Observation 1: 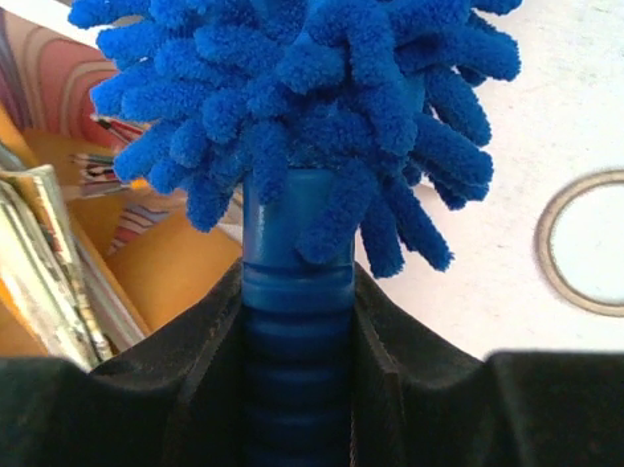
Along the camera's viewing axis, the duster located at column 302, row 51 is 8.7 centimeters out.
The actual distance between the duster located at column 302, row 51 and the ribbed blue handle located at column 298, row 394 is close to 6.5 centimeters.
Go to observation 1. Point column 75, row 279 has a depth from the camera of 35.7 centimeters.
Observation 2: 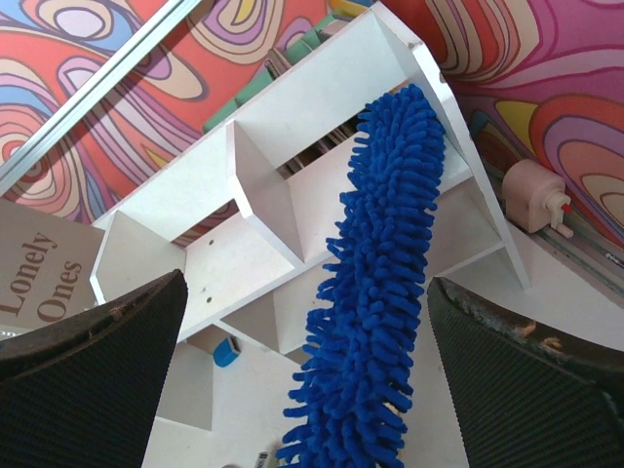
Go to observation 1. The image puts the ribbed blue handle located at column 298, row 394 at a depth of 10.4 centimeters.
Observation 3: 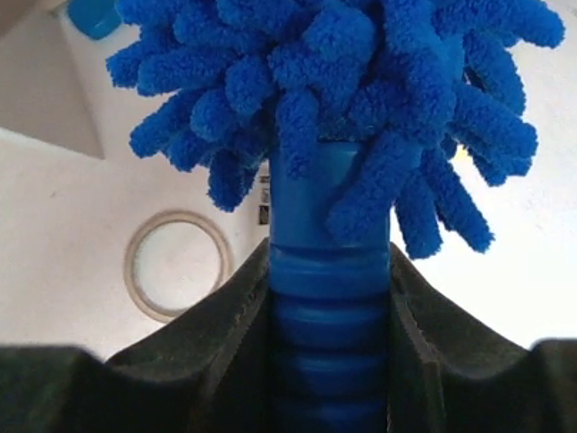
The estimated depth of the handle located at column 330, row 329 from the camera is 10.5 centimeters.
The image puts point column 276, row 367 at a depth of 11.0 centimeters.
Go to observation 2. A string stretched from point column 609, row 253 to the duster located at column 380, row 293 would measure 40.9 centimeters.
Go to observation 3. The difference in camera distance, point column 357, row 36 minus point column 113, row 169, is -41.5 centimeters.
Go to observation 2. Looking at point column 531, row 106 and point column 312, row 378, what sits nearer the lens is point column 312, row 378.
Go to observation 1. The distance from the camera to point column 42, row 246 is 33.3 centimeters.
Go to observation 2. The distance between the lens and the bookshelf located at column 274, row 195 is 41.7 centimeters.
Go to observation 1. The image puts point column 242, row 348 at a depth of 10.6 centimeters.
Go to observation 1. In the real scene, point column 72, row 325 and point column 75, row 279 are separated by 3.9 centimeters, point to point.
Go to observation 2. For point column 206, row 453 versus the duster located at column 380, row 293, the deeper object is point column 206, row 453.
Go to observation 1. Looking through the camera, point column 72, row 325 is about 37.4 centimeters away.
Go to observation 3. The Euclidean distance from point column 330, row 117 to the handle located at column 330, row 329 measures 3.9 centimeters.
